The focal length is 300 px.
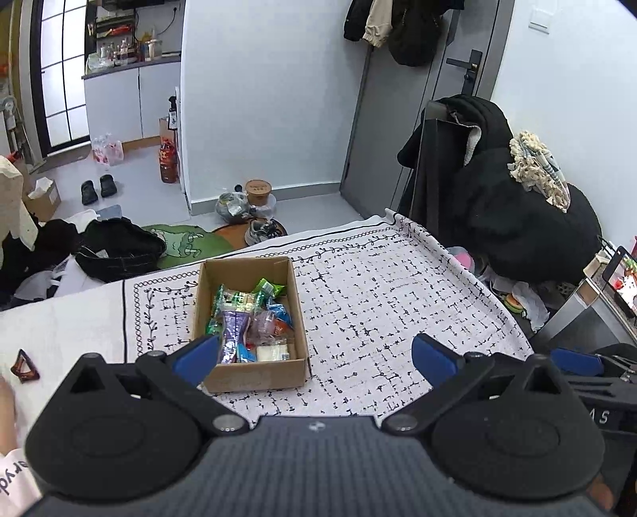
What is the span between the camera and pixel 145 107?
1.866 m

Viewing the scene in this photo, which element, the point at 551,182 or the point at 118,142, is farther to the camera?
the point at 118,142

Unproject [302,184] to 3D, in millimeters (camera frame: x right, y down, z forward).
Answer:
(-78, -477, 1702)

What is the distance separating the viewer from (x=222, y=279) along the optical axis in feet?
1.657

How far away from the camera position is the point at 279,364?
0.361 meters

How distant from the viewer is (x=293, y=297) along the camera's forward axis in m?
0.470

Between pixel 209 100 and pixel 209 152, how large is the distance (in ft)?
0.874

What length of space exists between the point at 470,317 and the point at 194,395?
61.3cm

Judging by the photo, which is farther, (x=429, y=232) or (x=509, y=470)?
(x=429, y=232)

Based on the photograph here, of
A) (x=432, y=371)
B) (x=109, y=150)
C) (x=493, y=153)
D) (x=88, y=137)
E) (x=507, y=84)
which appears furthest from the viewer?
(x=88, y=137)

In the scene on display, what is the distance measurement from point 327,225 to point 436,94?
870mm

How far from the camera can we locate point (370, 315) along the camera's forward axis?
0.551 m

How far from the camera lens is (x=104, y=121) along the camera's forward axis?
174.5 centimetres

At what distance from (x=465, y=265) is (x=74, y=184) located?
2421mm

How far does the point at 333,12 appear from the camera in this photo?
41.19 inches

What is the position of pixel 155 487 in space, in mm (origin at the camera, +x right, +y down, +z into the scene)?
(-29, 40, 36)

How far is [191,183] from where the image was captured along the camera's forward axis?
1396 mm
